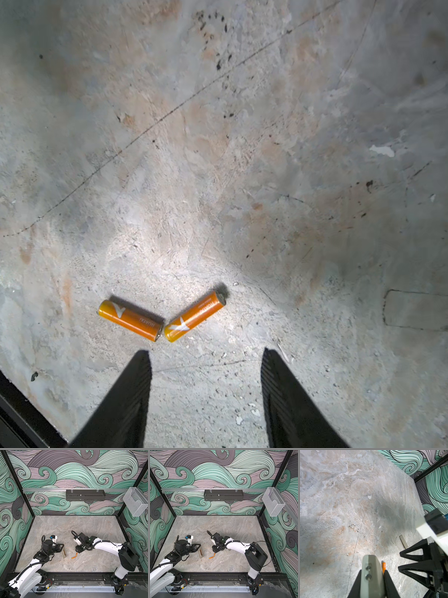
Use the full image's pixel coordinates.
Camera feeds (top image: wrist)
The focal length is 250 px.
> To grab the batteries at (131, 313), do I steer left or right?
Left.
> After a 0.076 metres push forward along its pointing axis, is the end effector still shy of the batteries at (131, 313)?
No.
